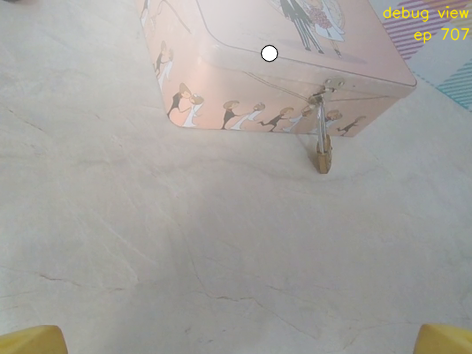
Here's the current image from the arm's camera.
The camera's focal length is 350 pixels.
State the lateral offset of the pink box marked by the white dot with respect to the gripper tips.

2 cm right.

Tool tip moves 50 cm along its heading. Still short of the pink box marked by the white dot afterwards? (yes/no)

No.

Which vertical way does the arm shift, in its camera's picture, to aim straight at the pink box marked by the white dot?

Up.

